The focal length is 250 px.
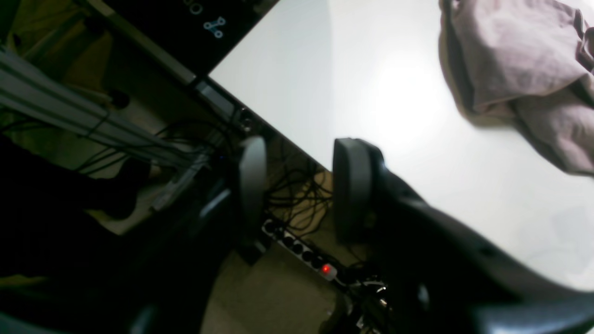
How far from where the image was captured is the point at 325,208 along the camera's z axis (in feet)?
3.237

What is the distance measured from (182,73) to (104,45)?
2.470ft

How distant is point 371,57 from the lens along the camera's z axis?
290 mm

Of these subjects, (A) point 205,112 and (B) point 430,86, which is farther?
(A) point 205,112

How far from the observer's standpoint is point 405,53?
0.292 metres

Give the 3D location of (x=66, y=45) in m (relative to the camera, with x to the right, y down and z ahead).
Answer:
(-1.064, -0.561, 1.117)

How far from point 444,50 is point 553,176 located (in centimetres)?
18.1

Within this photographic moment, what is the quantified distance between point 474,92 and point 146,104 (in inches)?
45.98

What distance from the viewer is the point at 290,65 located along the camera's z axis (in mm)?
285

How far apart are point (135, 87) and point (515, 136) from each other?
1.281m

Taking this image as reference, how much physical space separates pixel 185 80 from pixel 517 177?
0.746m

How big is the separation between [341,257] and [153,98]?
1.009 metres

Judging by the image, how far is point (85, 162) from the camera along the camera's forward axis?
100.8cm

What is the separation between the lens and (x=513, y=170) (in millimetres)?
267

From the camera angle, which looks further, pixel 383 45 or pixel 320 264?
pixel 320 264

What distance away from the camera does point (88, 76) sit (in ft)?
3.568

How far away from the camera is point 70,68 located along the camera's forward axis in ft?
3.601

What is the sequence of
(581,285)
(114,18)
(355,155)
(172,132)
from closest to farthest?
(355,155) < (581,285) < (114,18) < (172,132)

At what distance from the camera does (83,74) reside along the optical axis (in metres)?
1.091

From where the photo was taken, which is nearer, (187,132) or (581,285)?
(581,285)

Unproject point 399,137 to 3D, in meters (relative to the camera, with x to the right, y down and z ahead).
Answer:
(0.105, -0.035, 0.272)

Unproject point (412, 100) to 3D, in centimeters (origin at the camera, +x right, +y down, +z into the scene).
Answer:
(12.3, -7.7, 28.0)

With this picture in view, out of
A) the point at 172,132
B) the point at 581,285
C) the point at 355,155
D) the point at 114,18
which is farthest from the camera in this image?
the point at 172,132
